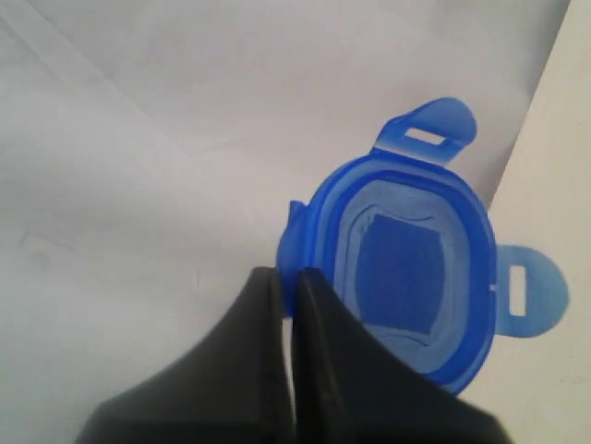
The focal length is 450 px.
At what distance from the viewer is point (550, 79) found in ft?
1.444

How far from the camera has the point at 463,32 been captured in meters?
0.438

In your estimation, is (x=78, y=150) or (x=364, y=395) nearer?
(x=364, y=395)

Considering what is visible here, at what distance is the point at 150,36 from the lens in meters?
0.398

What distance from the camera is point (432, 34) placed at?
43.3cm

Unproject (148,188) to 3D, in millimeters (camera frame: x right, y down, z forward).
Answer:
(-131, -12, 411)

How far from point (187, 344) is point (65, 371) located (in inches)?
4.32

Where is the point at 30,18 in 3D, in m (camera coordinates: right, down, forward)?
(-0.220, -0.153, 0.383)

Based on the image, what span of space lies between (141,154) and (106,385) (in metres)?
0.215

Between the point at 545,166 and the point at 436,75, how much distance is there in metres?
0.130

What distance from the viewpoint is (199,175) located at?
41.6 cm

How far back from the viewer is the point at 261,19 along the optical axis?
40.8 cm

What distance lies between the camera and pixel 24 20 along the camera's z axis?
0.383 m

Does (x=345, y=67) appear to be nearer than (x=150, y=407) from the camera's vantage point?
No

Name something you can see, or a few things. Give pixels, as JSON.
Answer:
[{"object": "bright blue plastic lid", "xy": [417, 278]}]

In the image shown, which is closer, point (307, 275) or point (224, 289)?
point (307, 275)

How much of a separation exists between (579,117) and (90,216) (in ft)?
1.426

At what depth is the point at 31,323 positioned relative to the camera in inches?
16.09
